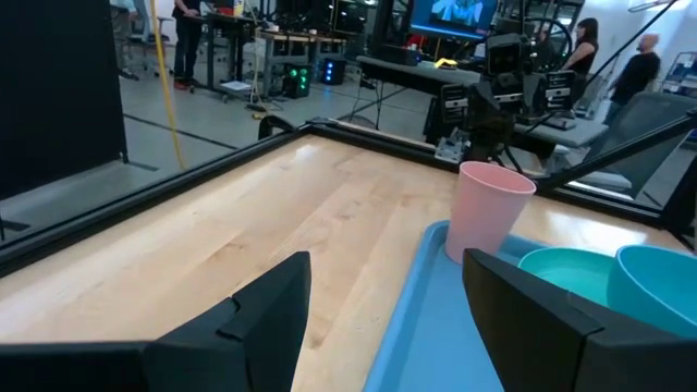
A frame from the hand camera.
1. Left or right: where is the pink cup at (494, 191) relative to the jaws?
That's right.
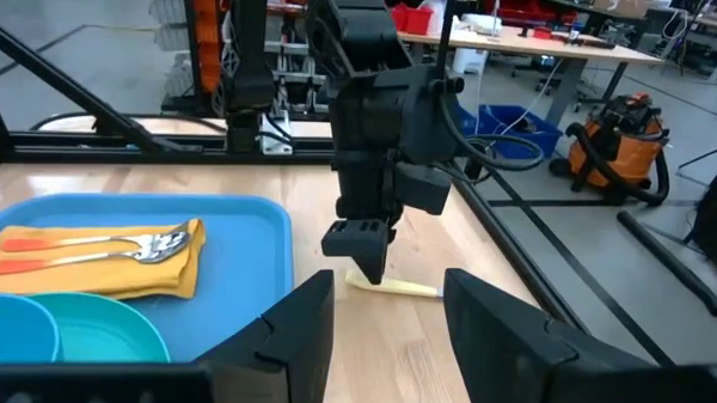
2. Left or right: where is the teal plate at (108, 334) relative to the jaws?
That's left.
